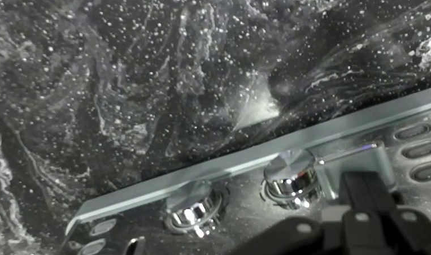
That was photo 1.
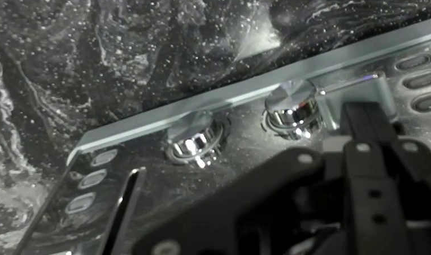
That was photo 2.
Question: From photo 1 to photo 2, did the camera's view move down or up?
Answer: down

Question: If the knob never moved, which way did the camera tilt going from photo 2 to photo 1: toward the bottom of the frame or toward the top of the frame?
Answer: toward the top of the frame

